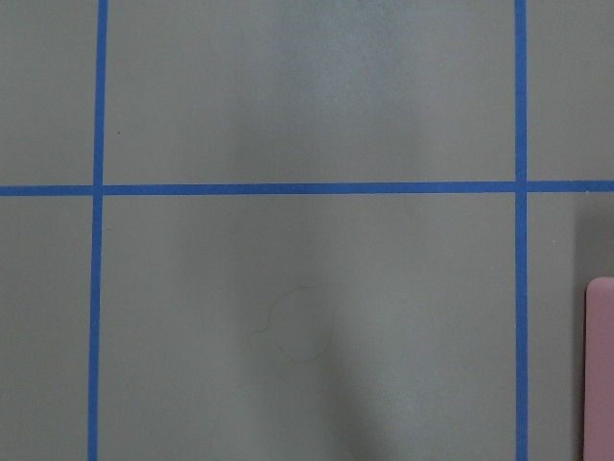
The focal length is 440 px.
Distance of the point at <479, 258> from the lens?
40.0 centimetres.

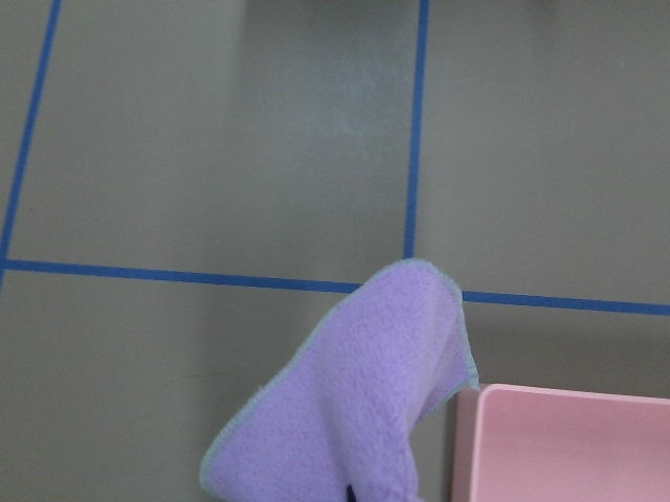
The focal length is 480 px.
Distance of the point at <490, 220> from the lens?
48.2 centimetres.

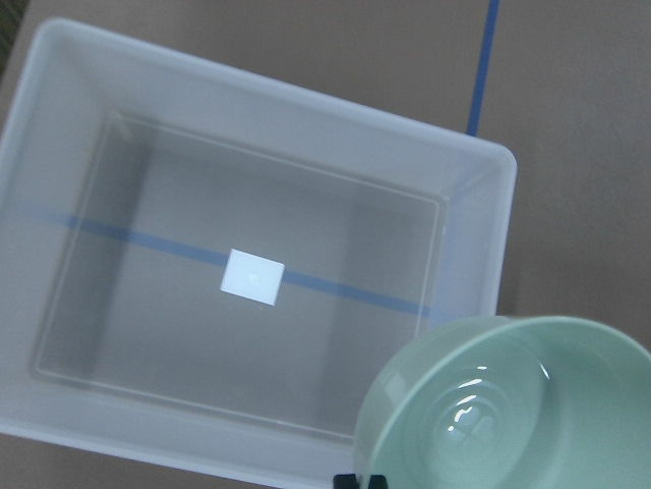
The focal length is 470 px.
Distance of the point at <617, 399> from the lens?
19.2 centimetres.

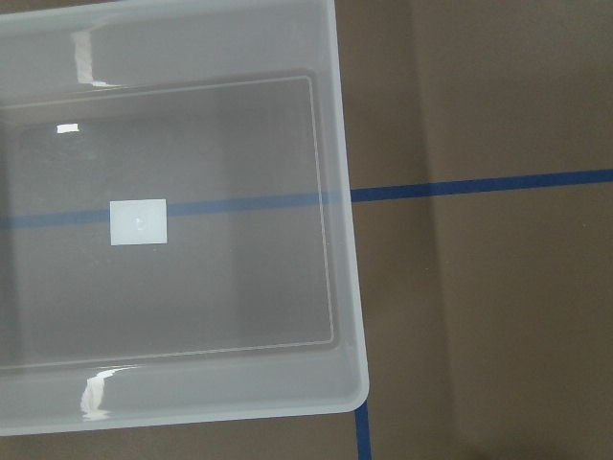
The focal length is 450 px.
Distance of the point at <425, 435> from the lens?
33.9 centimetres.

